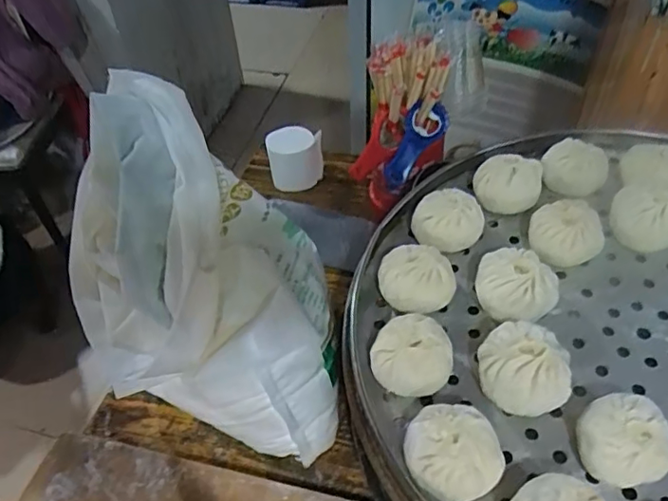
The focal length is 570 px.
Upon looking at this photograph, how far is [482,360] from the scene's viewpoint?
1.441ft

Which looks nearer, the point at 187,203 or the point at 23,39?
the point at 187,203

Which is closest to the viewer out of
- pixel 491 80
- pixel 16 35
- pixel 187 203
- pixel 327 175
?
pixel 187 203

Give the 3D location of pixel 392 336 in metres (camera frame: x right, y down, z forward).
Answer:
(0.046, 0.068, 0.449)

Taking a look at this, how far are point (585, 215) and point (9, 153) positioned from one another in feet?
5.253

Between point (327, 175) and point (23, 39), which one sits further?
point (23, 39)

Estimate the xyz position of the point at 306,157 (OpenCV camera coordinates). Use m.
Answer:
(-0.040, -0.137, 0.842)

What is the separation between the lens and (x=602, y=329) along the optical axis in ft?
1.585

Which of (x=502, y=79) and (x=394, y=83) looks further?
(x=502, y=79)

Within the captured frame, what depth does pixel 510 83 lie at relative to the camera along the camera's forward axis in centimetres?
101.3

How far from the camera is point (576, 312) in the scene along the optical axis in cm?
49.7

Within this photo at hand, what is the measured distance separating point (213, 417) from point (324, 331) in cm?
13.5

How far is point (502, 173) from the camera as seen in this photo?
0.551 metres

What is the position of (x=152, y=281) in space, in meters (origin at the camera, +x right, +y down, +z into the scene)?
(-0.143, 0.024, 0.446)

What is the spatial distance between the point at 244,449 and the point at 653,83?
59.3 centimetres

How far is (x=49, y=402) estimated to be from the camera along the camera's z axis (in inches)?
61.93

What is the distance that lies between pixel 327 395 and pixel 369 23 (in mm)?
756

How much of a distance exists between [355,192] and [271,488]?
43.4 cm

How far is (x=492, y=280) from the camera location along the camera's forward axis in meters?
0.476

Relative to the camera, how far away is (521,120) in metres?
1.097

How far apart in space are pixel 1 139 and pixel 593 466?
66.70 inches

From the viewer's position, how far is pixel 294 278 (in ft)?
1.853

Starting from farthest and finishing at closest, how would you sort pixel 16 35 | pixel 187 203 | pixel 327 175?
pixel 16 35 → pixel 327 175 → pixel 187 203
